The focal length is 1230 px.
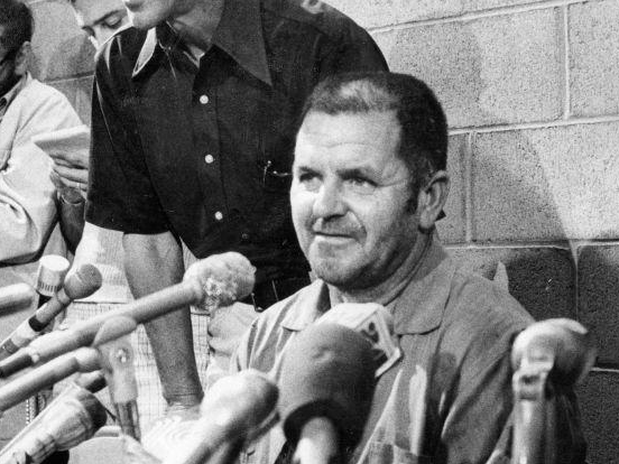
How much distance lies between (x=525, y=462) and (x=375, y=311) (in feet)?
1.01

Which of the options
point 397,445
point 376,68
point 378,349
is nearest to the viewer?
point 378,349

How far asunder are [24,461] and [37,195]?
80.9 inches

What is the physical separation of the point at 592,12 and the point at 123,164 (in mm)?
1101

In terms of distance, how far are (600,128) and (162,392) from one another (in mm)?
1153

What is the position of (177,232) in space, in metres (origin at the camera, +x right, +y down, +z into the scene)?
(-0.30, 0.00, 2.80)

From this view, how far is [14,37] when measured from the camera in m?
3.72

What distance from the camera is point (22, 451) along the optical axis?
158 centimetres

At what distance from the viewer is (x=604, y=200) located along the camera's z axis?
2690 mm

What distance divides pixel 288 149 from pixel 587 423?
91 centimetres

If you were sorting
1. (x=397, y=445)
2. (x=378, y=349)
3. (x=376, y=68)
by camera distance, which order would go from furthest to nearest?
(x=376, y=68) → (x=397, y=445) → (x=378, y=349)

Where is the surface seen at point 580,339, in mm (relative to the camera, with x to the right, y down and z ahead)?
(240, 95, 1081)

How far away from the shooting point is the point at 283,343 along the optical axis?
2.06 meters

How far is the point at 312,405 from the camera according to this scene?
1.05 meters

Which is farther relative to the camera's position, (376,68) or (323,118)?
(376,68)

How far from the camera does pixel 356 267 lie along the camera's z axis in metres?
1.94

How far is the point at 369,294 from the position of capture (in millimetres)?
1979

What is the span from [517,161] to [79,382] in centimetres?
151

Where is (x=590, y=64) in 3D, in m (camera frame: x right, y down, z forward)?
(0.62, -0.37, 2.71)

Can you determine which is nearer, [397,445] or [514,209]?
[397,445]

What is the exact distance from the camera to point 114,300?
320 cm

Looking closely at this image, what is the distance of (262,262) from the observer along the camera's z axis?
105 inches

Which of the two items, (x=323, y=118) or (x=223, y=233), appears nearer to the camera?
(x=323, y=118)
